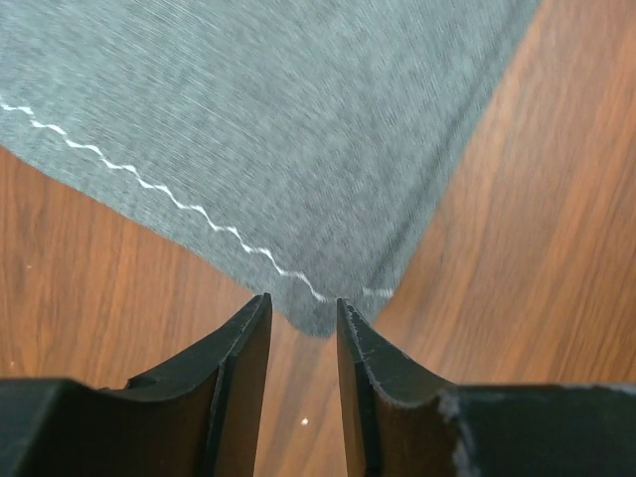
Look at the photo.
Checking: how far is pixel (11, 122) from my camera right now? 8.0 in
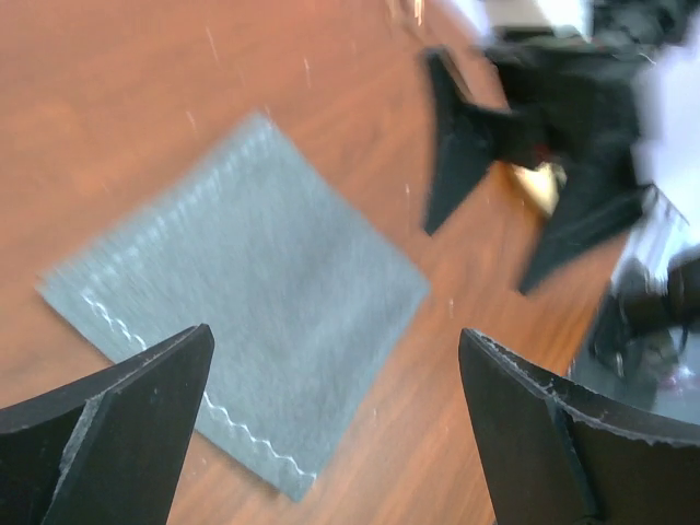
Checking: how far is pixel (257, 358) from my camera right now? 14.1 in
